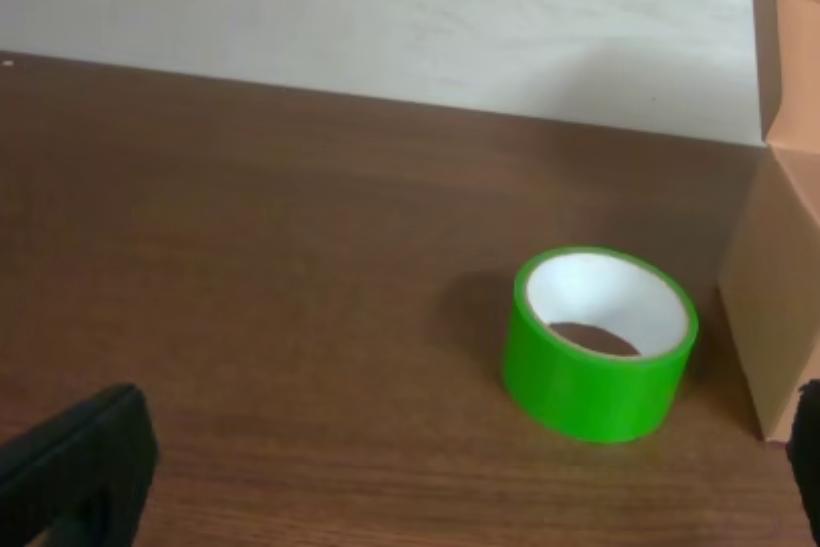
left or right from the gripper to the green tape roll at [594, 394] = right
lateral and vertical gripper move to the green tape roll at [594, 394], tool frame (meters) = right: 0.051; down: 0.143
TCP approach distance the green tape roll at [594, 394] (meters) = 0.153
